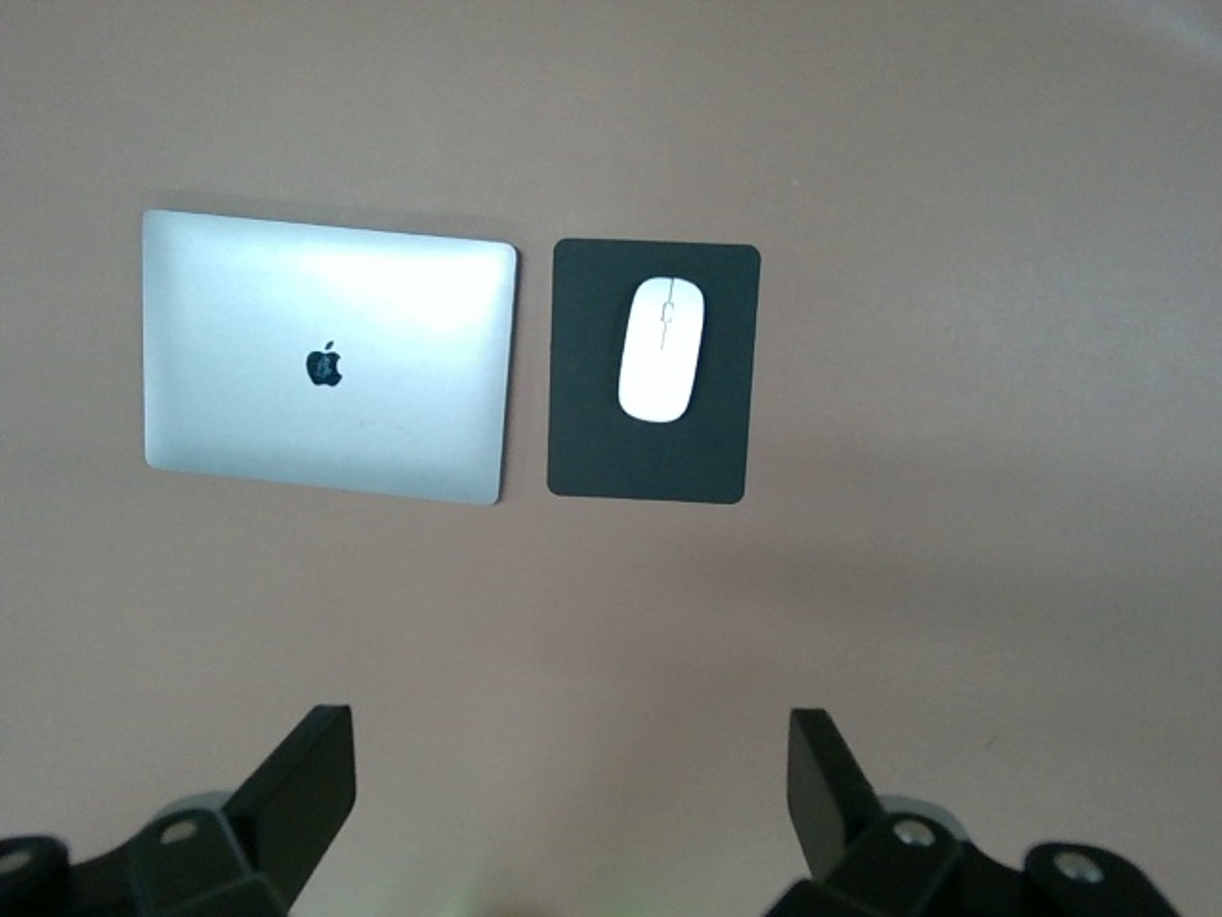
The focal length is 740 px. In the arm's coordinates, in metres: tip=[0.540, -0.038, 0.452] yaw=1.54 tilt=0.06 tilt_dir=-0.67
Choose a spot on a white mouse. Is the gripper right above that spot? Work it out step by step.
White mouse: pixel (659, 362)
Spot straight below the gripper: (624, 467)
Gap right in the picture ≈ 0.029 m
Gap up in the picture ≈ 0.087 m
Picture right, in the arm's axes = (cos(yaw), sin(yaw)) = (cos(1.54), sin(1.54)) = (0.031, 1.000)
Picture up, in the arm's axes = (-sin(yaw), cos(yaw)) = (-1.000, 0.031)
Move = gap right * picture right + gap up * picture up = 0.029 * (0.031, 1.000) + 0.087 * (-1.000, 0.031) = (-0.086, 0.032) m
New position = tip + move = (0.540, -0.038) + (-0.086, 0.032) = (0.454, -0.006) m
Length of the move = sqrt((-0.086)^2 + 0.032^2) = 0.092 m
Lined up (within 0.02 m)? 0.092 >= 0.02, so no
